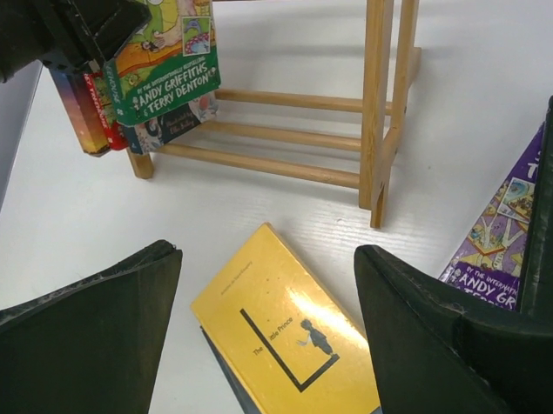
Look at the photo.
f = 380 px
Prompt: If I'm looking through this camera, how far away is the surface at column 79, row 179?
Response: 610 millimeters

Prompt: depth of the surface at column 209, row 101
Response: 467 millimeters

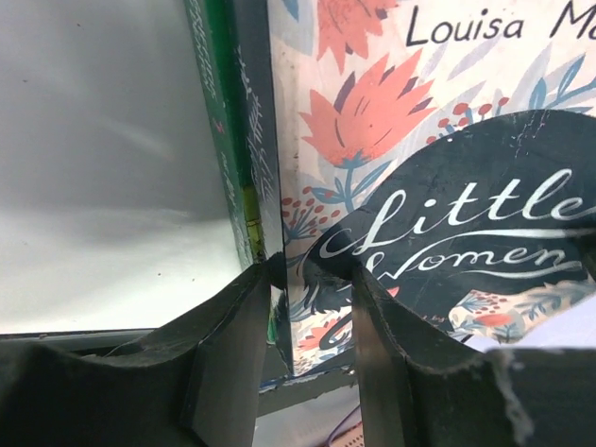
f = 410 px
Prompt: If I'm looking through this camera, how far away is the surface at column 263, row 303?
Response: 123 millimeters

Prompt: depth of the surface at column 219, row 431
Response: 73 millimeters

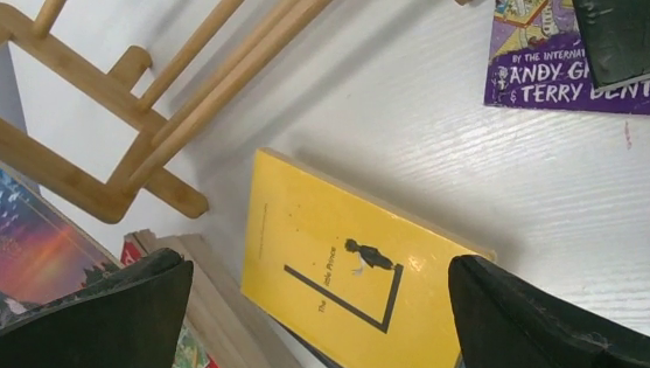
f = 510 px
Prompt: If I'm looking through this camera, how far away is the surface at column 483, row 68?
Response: 352 millimeters

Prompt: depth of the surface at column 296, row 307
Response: 433 millimeters

